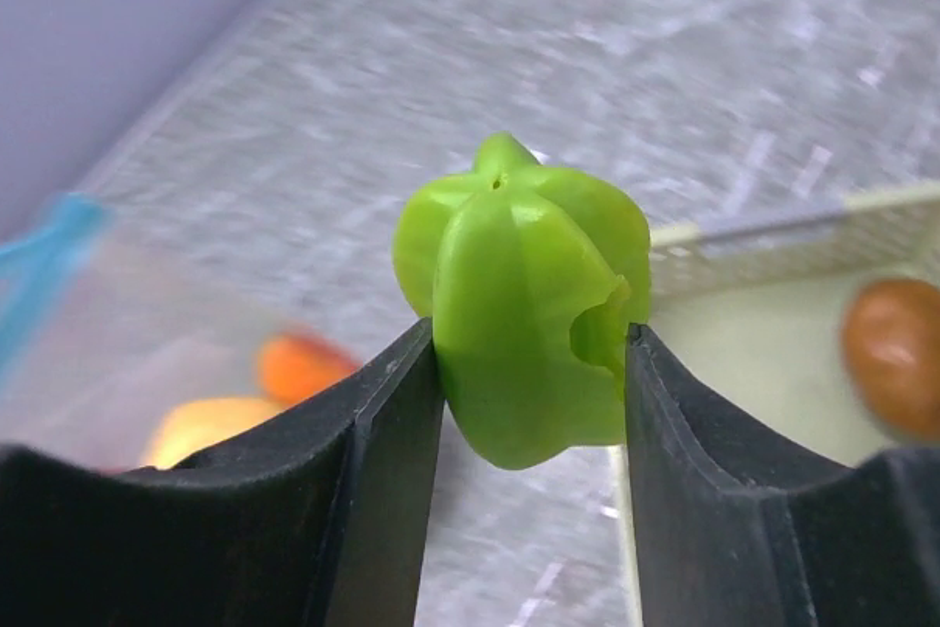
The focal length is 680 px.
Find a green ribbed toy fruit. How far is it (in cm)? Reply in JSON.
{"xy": [528, 294], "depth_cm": 12.2}
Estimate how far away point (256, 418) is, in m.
0.32
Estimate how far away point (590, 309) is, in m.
0.13
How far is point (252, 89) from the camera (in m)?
0.60
